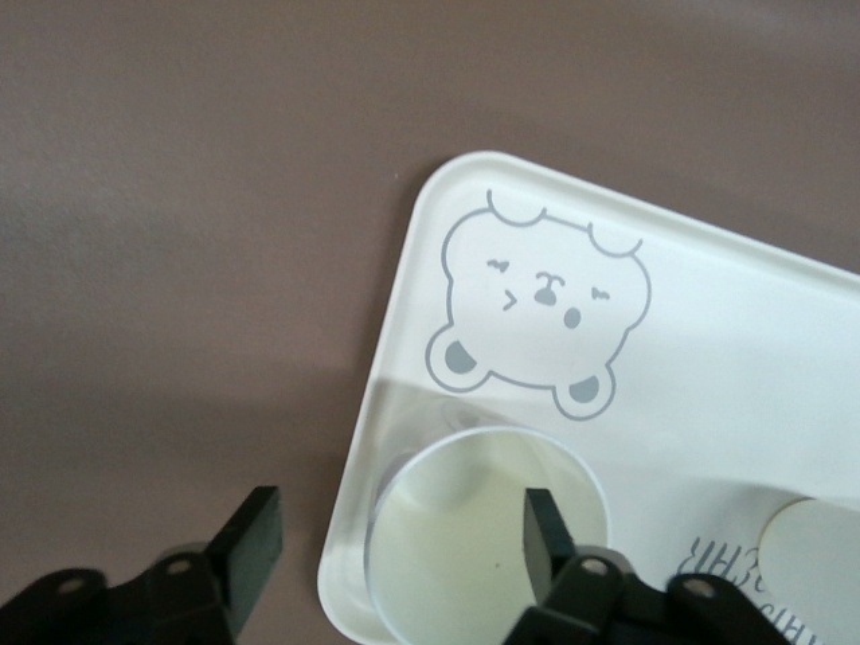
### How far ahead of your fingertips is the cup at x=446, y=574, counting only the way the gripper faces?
1.2 in

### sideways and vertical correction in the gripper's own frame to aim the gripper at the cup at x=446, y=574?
0.6 in to the right and 1.3 in down

